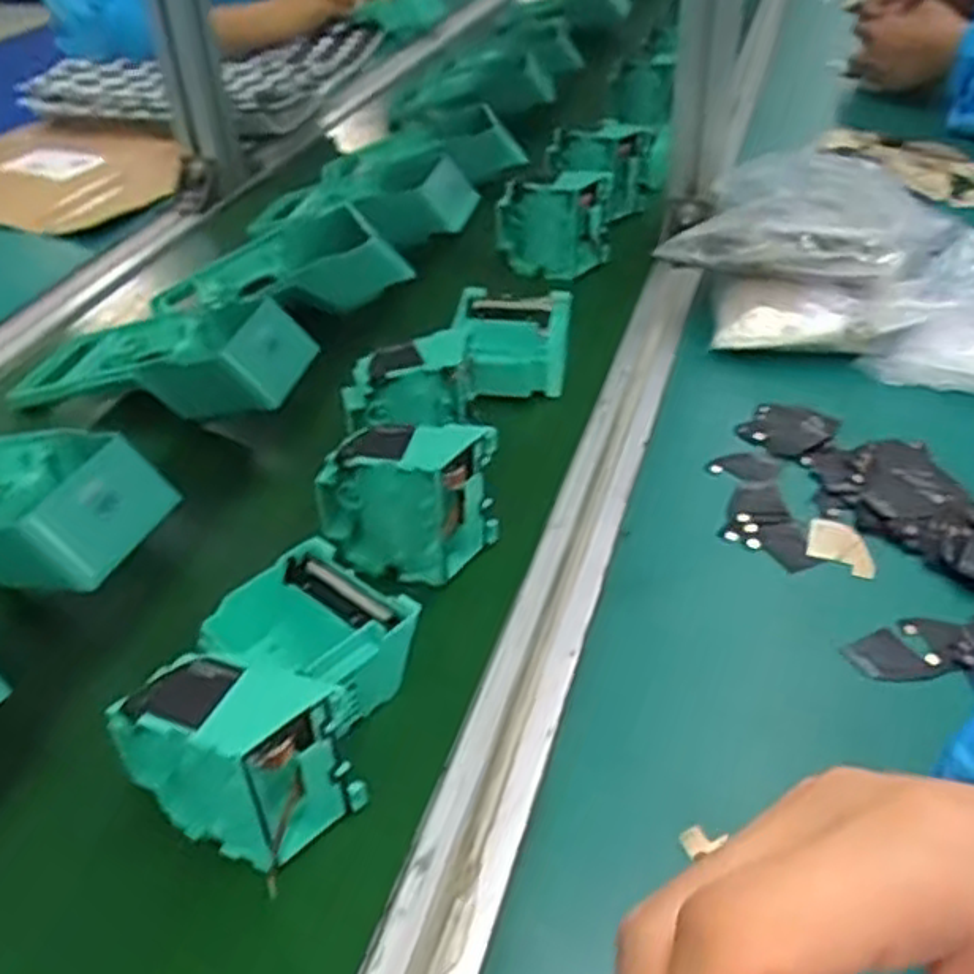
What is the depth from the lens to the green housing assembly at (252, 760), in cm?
34.4
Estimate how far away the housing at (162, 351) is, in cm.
60.3
